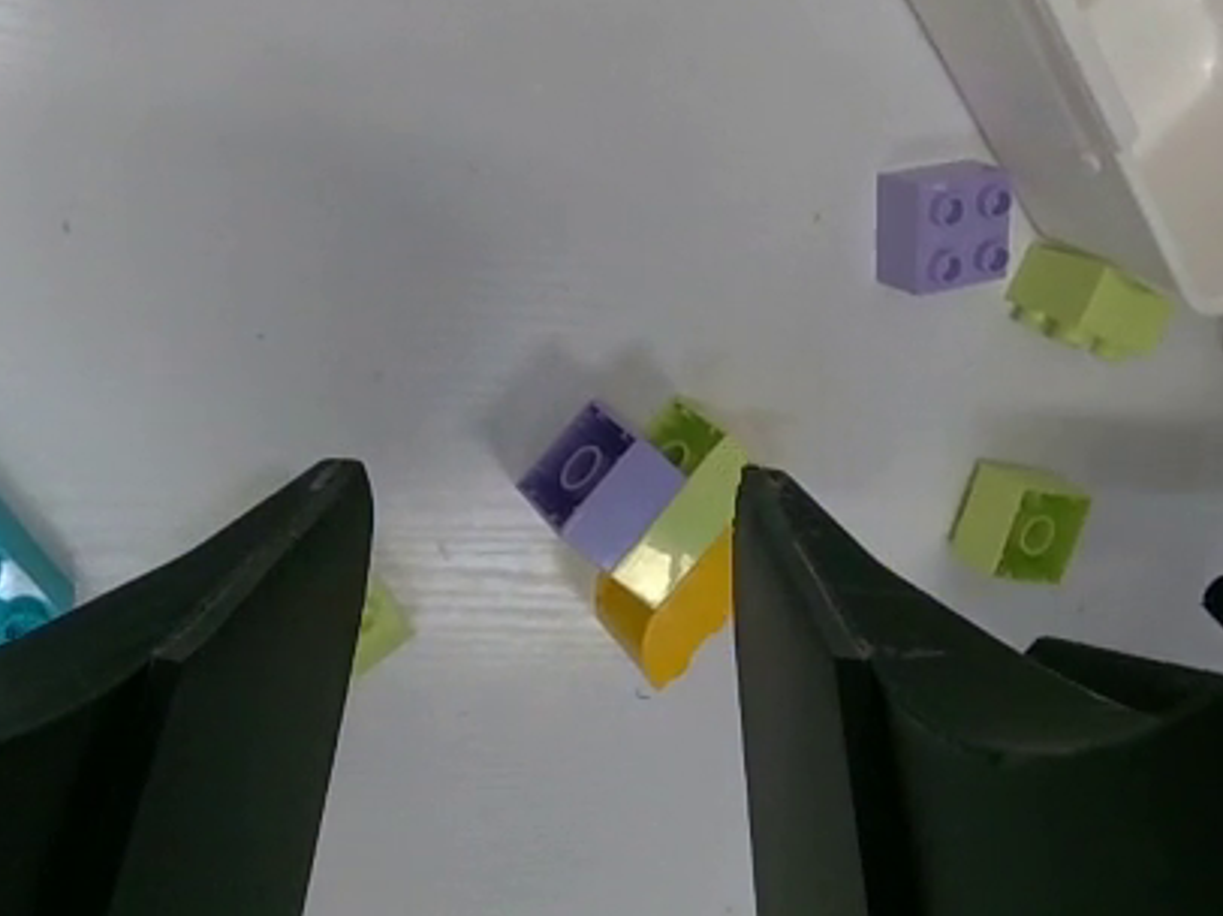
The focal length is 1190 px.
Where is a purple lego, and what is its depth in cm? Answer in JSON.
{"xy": [944, 212], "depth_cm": 32.0}
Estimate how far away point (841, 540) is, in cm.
11.1
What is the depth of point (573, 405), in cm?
31.4
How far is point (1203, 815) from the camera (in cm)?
3.7
